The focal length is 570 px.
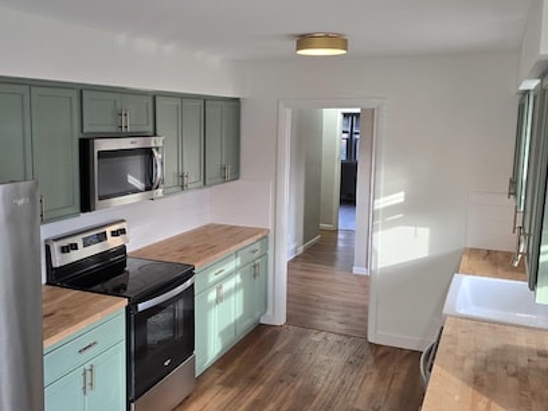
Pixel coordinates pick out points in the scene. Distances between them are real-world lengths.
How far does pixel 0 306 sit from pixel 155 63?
2.25m

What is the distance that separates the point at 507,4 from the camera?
8.22 feet

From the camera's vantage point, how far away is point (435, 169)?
4537mm

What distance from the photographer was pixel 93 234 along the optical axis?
11.4 ft

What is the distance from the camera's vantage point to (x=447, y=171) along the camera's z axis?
451 centimetres

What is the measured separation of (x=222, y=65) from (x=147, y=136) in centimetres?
136

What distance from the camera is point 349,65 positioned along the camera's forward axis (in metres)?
4.66

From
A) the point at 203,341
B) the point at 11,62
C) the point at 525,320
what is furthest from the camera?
the point at 203,341

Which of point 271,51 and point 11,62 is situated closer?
point 11,62

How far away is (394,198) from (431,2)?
2377mm

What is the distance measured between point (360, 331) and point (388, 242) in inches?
37.3

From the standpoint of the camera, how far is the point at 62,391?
8.51 ft

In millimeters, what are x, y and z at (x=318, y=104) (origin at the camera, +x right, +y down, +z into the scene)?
(374, -858, 4826)

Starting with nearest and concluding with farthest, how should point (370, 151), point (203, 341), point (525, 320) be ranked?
point (525, 320)
point (203, 341)
point (370, 151)

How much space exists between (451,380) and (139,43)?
267 cm

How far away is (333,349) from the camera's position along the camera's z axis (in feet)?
15.7

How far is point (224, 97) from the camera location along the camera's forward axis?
15.6 ft

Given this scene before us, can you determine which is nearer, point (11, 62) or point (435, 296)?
point (11, 62)

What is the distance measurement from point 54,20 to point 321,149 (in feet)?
19.9

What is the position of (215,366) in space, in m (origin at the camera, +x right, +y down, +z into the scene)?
(-0.45, 1.23, 4.36)

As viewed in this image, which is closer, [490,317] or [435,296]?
[490,317]

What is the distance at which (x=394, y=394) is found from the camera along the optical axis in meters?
4.06

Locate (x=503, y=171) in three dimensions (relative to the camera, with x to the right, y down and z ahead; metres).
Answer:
(1.69, -0.26, 4.38)
